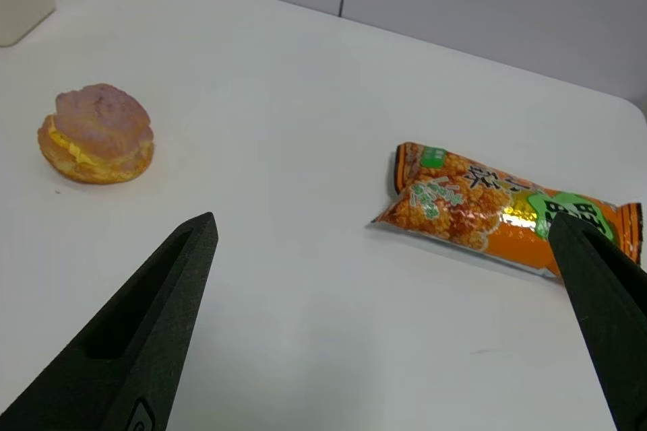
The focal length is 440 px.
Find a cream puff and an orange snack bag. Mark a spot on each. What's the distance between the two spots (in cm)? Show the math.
Cream puff: at (96, 133), depth ~ 30.8 cm
Orange snack bag: at (503, 215), depth ~ 32.9 cm
Difference in the image plane ~ 30.1 cm
Depth difference = 32.9 - 30.8 = 2.1 cm
Total distance = sqrt(difference in the image plane**2 + depth difference**2) = sqrt(30.1**2 + 2.1**2) = 30.2 cm
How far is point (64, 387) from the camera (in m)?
0.067
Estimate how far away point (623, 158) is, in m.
0.476
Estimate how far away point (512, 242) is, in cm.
33.2
